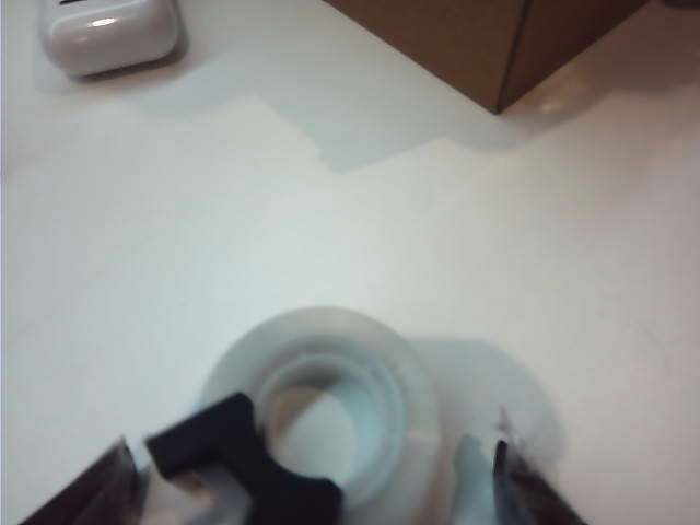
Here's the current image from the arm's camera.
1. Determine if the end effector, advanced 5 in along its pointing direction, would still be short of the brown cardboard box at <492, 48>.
No
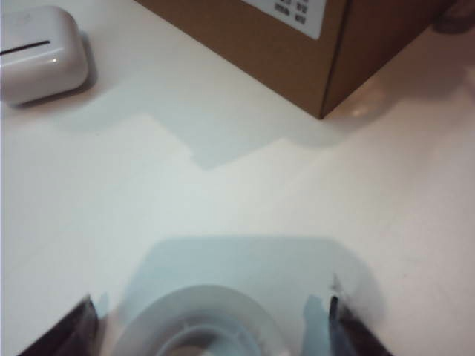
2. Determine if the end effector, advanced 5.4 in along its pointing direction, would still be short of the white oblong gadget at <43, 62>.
No
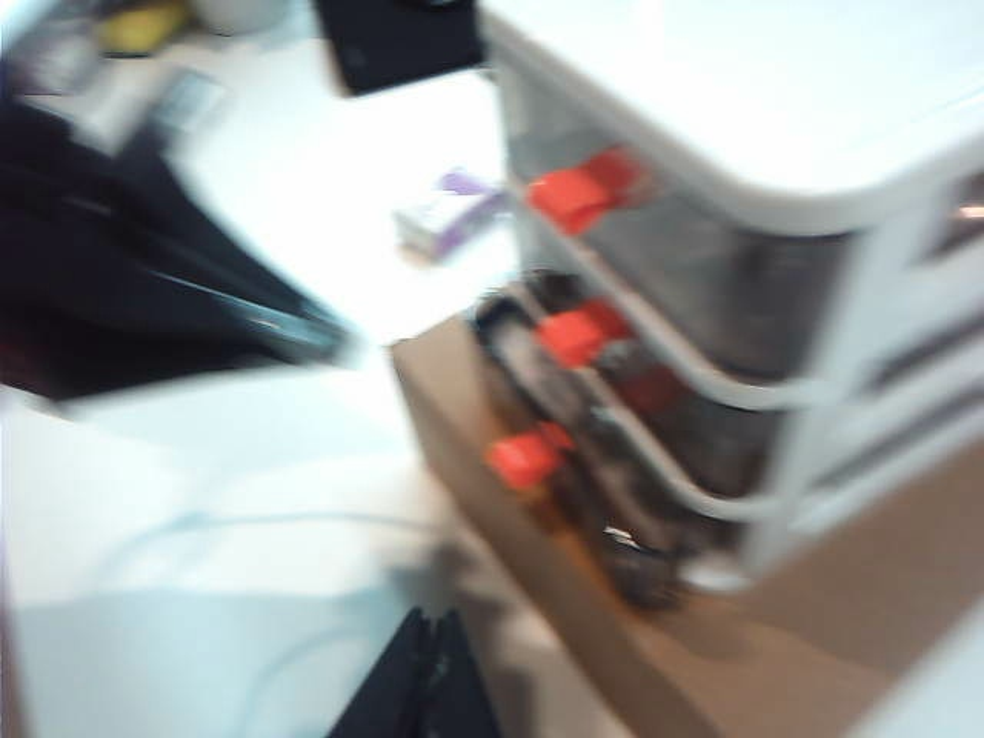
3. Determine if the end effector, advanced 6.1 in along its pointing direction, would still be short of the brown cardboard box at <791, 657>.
No
